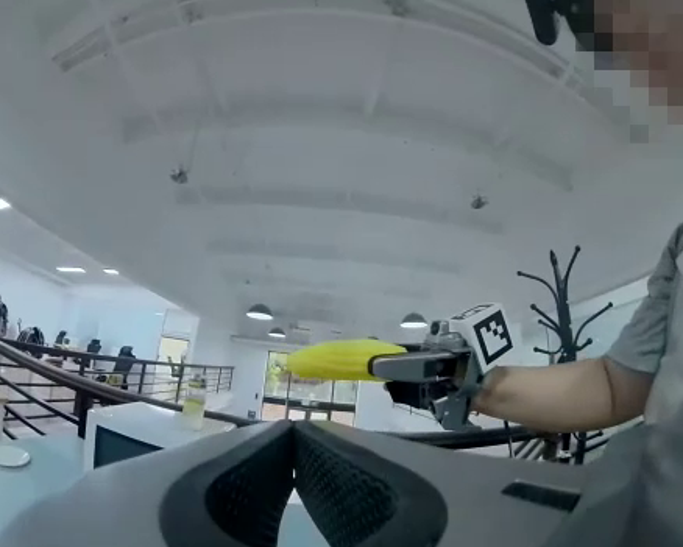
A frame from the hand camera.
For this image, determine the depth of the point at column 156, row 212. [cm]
It's roughly 289.2 cm from the lens.
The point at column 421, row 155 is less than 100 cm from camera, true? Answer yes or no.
No.
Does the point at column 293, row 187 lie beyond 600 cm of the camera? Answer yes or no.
No.
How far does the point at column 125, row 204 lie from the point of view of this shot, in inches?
87.5 in, roughly.
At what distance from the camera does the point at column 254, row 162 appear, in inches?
108.6 in.
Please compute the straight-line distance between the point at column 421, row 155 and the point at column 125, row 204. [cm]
That's roughly 371.3 cm.
